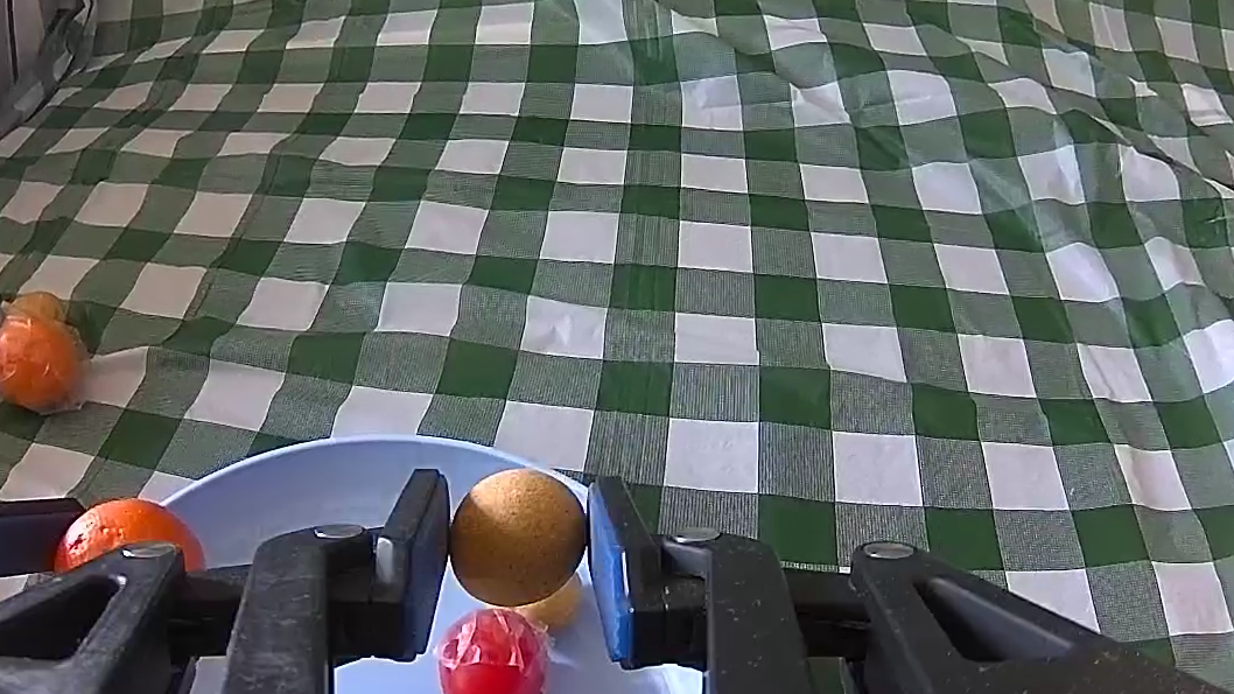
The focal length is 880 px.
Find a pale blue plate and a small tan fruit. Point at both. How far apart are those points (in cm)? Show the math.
Pale blue plate: at (350, 478), depth ≈ 27.2 cm
Small tan fruit: at (518, 531), depth ≈ 12.2 cm
Offset across the image ≈ 6.0 cm
Depth offset = 27.2 − 12.2 = 15.0 cm
Straight-line distance = √(offset across the image² + depth offset²) = √(6.0² + 15.0²) = 16.2 cm
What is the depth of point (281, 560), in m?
0.09
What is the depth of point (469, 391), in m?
0.33
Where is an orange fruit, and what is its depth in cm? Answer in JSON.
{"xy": [33, 357], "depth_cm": 30.6}
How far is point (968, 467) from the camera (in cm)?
28.7
